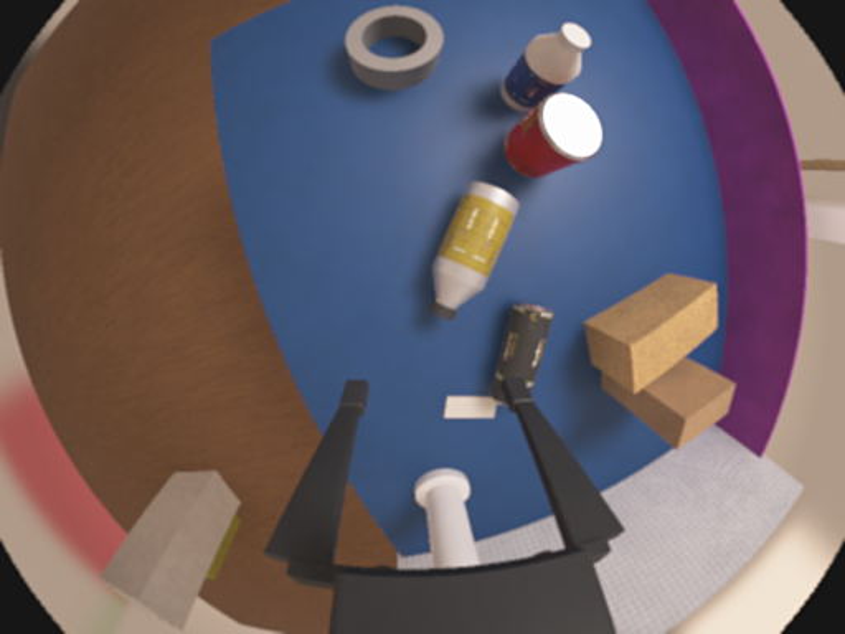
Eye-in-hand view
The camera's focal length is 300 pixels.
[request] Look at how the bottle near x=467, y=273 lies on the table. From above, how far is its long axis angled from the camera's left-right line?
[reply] around 67°
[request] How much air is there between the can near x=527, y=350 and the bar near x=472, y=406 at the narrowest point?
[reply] around 9 millimetres
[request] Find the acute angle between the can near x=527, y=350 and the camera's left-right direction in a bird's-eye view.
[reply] around 81°
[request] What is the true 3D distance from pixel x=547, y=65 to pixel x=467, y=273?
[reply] around 239 millimetres
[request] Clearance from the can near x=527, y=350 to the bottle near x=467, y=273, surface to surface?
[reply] around 47 millimetres
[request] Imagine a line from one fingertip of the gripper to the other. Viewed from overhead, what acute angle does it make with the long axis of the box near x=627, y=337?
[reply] around 24°
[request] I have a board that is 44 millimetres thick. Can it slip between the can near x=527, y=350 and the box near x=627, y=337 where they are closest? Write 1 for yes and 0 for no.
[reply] 1
